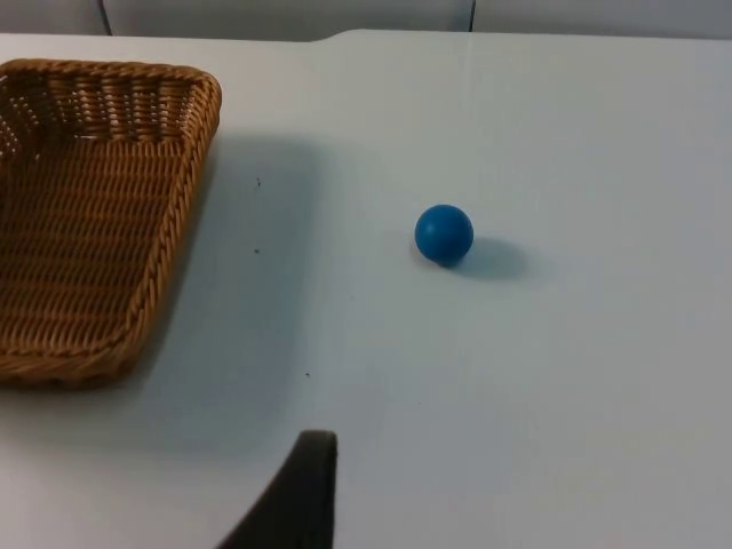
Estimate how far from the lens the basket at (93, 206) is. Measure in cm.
53.0 centimetres.
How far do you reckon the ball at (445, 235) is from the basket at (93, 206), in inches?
10.5 inches.
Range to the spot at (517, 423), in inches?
16.7 inches.
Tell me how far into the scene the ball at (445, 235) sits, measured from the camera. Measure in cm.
48.1 centimetres.
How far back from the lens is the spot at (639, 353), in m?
0.458 metres.
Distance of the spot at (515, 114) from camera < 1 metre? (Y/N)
Y.
